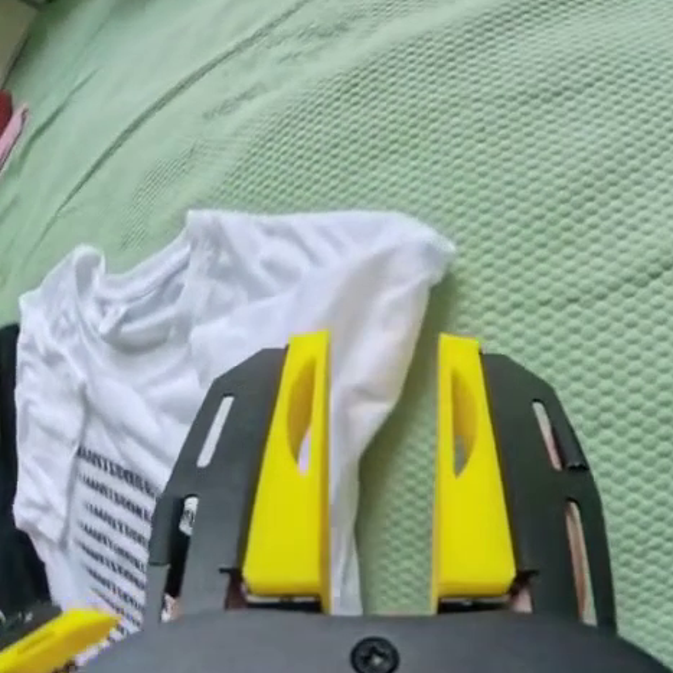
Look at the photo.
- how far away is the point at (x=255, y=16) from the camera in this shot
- ~36.8 cm
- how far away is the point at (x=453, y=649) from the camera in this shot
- ~4.2 cm
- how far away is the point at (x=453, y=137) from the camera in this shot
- ~21.7 cm
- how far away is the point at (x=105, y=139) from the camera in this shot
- ~46.0 cm
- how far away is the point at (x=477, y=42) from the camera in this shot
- ~21.9 cm
